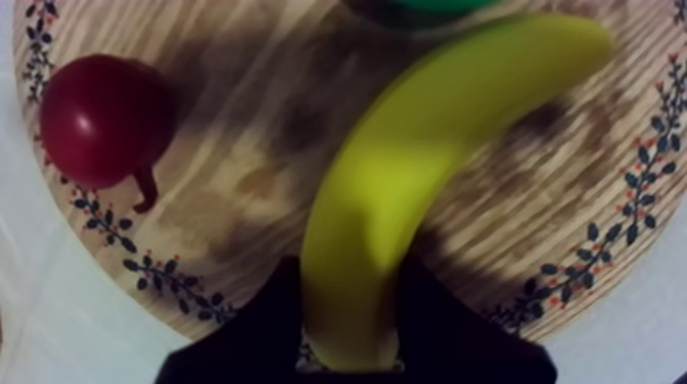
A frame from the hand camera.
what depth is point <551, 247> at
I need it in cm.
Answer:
14.9 centimeters.
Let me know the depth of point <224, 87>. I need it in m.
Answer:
0.150 meters.
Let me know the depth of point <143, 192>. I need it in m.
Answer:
0.161 meters.
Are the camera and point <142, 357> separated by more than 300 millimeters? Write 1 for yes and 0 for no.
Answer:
0
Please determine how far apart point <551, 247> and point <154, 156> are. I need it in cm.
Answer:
17.3 centimeters.
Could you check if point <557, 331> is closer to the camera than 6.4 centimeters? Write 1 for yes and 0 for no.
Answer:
0
